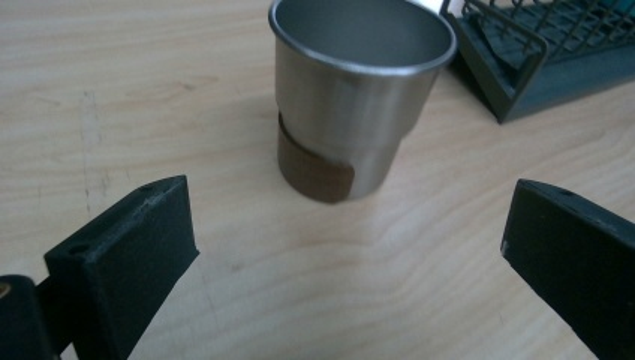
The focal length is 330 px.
real distance point (x=581, y=123) to the steel cup @ (x=358, y=96): 23.3 cm
distance to point (x=325, y=174) minus distance to the steel cup @ (x=358, y=96): 4.1 cm
3D distance between point (x=523, y=20) and point (x=565, y=35): 3.4 cm
point (x=581, y=123) depth estimate: 25.2 cm
